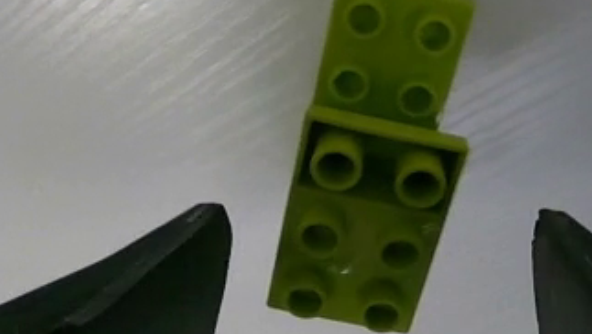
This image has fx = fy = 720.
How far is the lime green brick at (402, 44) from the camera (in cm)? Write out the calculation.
Real span: about 2.9 cm
Endpoints: (329, 27), (459, 59)
Span in pixels = sqrt((459 - 329)^2 + (59 - 27)^2) = 134 px
Distance from the camera = focal length * real span / span in pixels = 720 * 2.9 / 134 = 15.6 cm
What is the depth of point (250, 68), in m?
0.188
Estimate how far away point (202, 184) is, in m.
0.204
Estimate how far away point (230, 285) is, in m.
0.221
